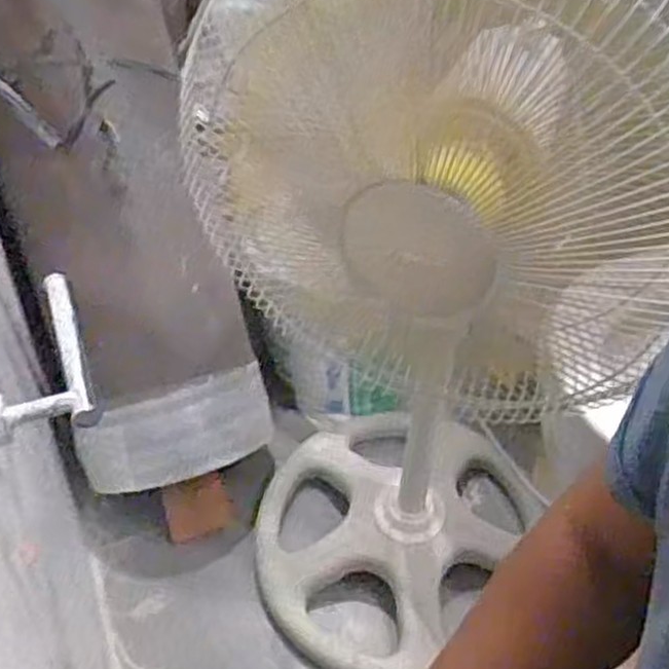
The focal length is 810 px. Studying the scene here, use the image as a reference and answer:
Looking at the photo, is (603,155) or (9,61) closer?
(603,155)

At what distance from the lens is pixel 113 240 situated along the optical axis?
1.10m

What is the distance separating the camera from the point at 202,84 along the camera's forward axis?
0.56m

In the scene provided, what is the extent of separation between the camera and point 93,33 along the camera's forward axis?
3.304 feet

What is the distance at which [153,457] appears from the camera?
3.490 ft

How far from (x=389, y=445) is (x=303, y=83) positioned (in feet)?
2.79

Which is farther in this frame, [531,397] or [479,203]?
[531,397]

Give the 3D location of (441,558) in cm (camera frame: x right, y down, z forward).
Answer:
(14.4, 30.0, 108.5)

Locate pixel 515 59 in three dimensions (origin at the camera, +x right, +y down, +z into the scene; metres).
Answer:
(0.139, -0.212, 0.615)

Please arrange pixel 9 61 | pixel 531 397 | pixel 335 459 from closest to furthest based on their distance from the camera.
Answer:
1. pixel 531 397
2. pixel 9 61
3. pixel 335 459

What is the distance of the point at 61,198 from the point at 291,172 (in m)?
0.52

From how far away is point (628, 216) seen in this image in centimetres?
60.9

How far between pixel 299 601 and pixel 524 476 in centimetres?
37.8

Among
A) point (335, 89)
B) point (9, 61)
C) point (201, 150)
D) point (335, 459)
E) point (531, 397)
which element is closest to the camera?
point (335, 89)

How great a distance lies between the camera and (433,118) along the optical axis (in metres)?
0.59

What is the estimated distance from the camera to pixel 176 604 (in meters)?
1.09

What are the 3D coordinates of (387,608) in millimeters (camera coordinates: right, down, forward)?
(71, 362, 1073)

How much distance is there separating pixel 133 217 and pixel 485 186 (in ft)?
2.01

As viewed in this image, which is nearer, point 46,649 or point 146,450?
point 46,649

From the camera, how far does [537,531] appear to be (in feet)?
1.62

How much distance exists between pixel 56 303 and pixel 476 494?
758 mm

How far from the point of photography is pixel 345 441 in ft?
4.08
